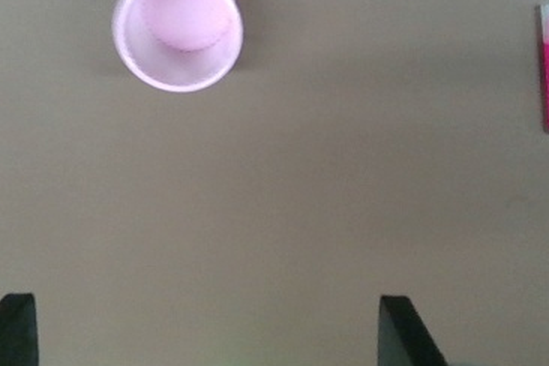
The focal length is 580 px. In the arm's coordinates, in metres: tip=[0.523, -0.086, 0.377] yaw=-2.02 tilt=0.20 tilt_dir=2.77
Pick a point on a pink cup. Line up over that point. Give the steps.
Pink cup: pixel (177, 27)
Spot straight below the gripper: (225, 62)
Offset right in the image ~ -0.039 m
Offset up in the image ~ 0.035 m
Image right, in the arm's axes = (cos(yaw), sin(yaw)) = (cos(-2.02), sin(-2.02)) = (-0.434, -0.901)
Image up, in the arm's axes = (-sin(yaw), cos(yaw)) = (0.901, -0.434)
Move = offset right * image right + offset up * image up = -0.039 * (-0.434, -0.901) + 0.035 * (0.901, -0.434) = (0.048, 0.020) m
Target = tip + move = (0.523, -0.086) + (0.048, 0.020) = (0.571, -0.066) m
Distance to move = sqrt(0.048**2 + 0.020**2) = 0.052 m
Lined up already (within 0.02 m)? 0.052 >= 0.02, so no
